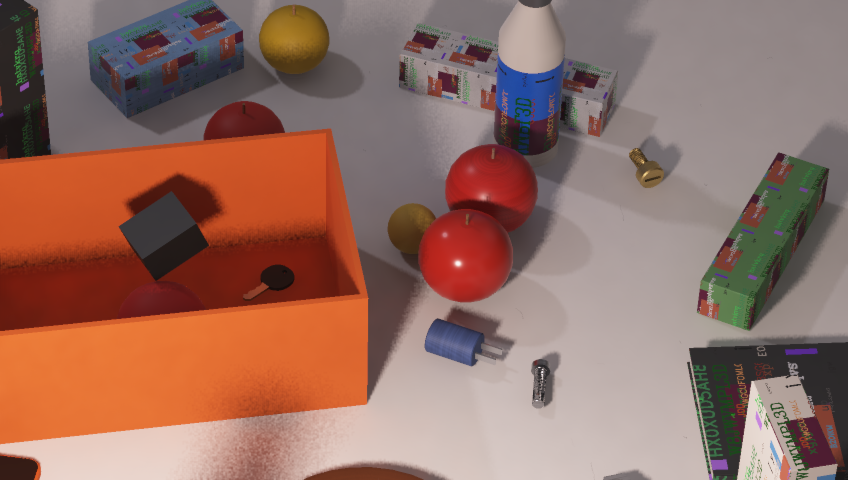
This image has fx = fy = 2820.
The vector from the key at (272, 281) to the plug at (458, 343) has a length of 0.2 m.
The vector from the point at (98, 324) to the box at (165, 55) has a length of 0.4 m.
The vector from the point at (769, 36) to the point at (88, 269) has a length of 0.7 m.
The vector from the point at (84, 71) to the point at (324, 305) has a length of 0.5 m.
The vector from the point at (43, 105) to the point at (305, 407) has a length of 0.4 m.
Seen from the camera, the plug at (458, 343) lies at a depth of 2.3 m.
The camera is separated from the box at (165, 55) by 2.5 m.
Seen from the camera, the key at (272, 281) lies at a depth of 2.4 m.
